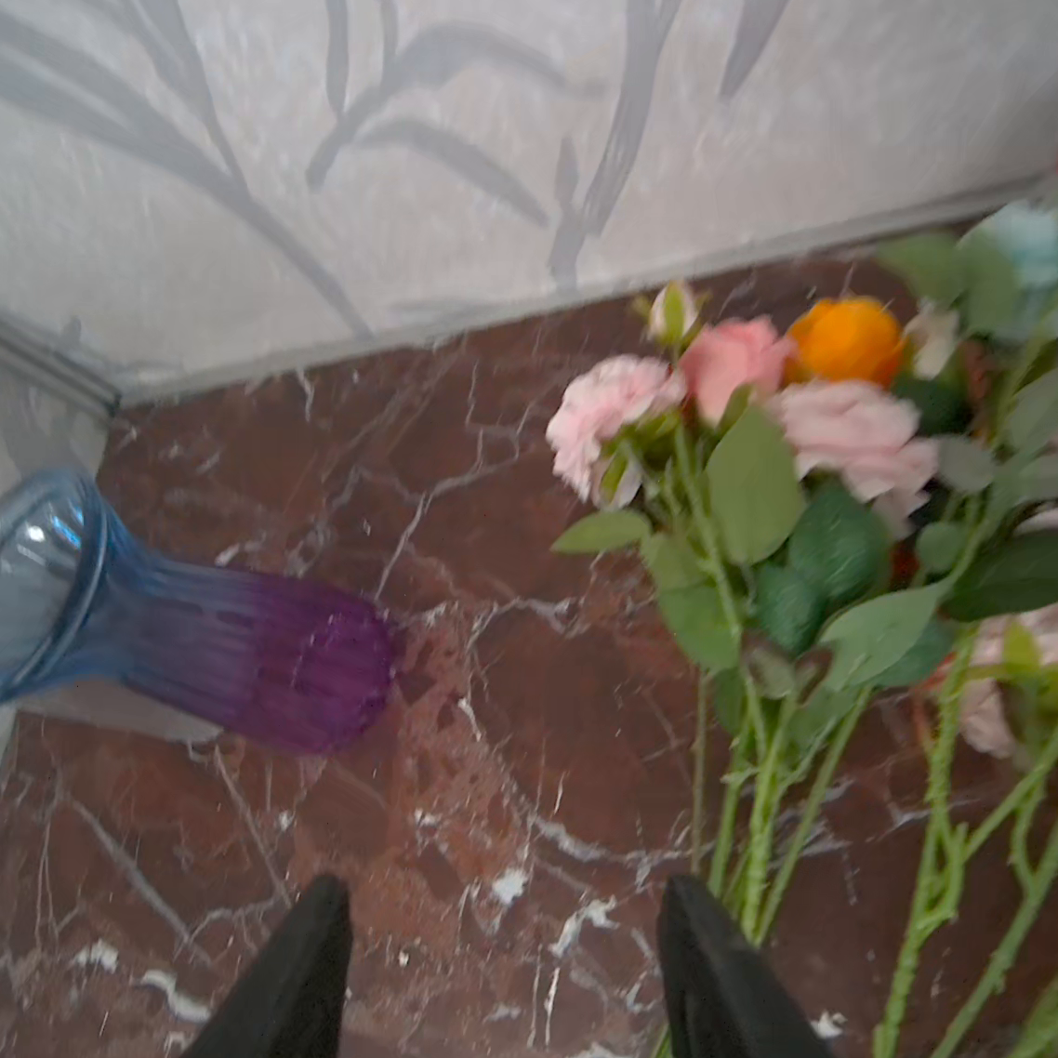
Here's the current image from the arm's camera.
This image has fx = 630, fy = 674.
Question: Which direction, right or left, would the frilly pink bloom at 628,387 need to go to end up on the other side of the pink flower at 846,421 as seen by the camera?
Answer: Right.

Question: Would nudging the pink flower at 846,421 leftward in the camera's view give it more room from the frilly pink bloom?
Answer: No.

